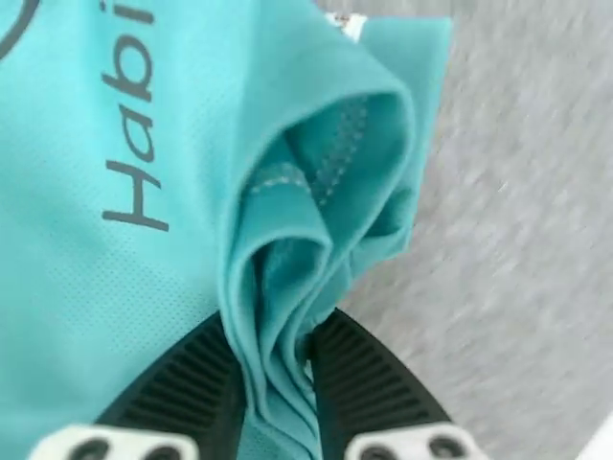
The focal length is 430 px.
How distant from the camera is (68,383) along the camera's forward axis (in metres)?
0.140

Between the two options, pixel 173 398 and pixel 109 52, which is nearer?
pixel 173 398

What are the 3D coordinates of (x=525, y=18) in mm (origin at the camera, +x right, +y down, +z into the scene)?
(101, -102, 209)

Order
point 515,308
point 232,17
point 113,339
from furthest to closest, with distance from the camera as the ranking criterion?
point 515,308 > point 113,339 > point 232,17

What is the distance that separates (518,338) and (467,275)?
0.079 meters

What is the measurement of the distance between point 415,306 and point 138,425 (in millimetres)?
172

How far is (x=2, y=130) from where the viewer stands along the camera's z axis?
121mm

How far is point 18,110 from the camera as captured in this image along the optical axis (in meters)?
0.121

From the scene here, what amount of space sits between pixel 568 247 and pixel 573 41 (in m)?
0.127

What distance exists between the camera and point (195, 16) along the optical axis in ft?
0.365

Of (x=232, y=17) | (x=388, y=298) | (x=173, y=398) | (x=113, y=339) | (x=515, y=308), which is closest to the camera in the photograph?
(x=173, y=398)

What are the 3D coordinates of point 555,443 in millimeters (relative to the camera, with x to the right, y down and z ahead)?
(197, 177, 358)

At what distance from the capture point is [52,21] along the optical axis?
0.116 m

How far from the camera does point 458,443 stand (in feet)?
0.239

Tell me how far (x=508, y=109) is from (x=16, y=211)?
0.706 ft

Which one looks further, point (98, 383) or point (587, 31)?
point (587, 31)

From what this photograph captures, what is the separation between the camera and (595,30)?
23.7 centimetres

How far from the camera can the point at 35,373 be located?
0.138 meters

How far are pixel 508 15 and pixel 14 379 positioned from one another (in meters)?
0.247

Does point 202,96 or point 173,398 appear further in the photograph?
point 202,96

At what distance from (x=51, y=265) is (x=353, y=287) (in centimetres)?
12.3

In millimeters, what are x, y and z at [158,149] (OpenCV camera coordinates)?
(-45, -23, 124)

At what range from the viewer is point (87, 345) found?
138mm
